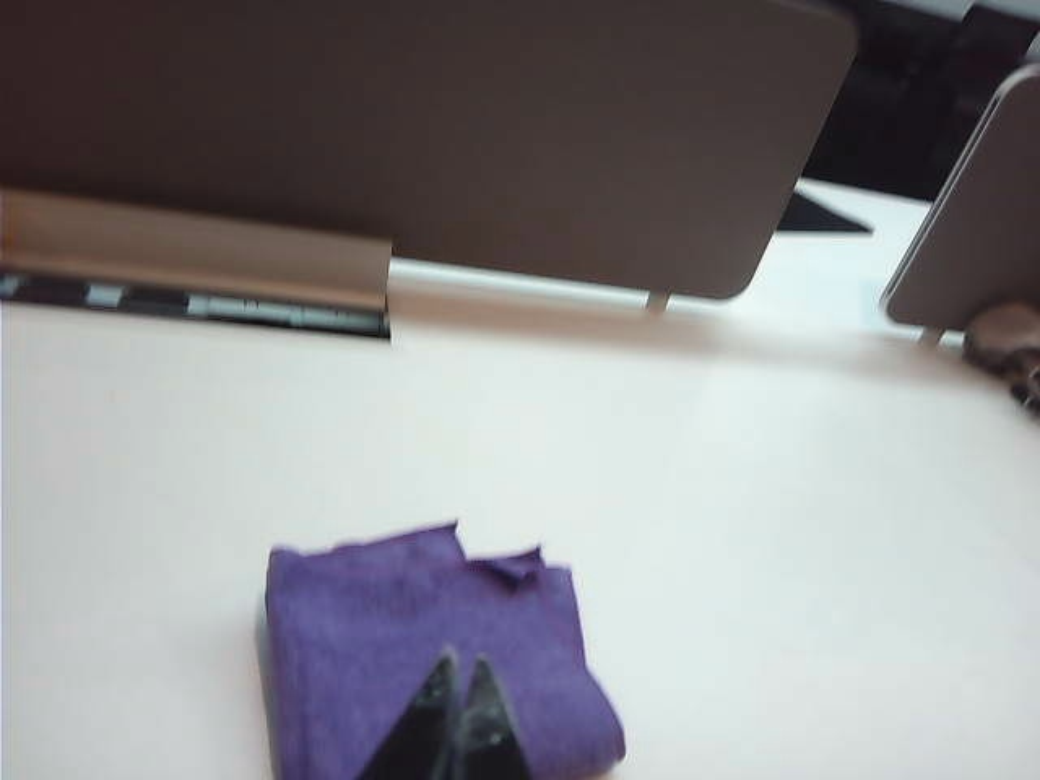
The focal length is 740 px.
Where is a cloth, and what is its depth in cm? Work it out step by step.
Pixel: (423, 642)
Edges: (272, 652), (582, 652)
Span in pixels = 582 - 272 = 310 px
Real span ≈ 16.1 cm
Distance from the camera = focal length * real span / span in pixels = 740 * 16.1 / 310 = 38.4 cm
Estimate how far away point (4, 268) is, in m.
0.610
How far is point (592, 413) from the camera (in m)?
0.634
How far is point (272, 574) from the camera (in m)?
0.365
